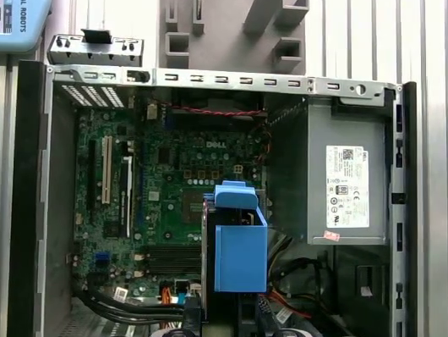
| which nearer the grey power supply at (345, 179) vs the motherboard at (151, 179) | grey power supply |
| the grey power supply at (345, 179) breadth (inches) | 4.9 |
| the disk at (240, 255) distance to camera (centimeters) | 12.5 |
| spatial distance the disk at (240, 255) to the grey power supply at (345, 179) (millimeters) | 227 |
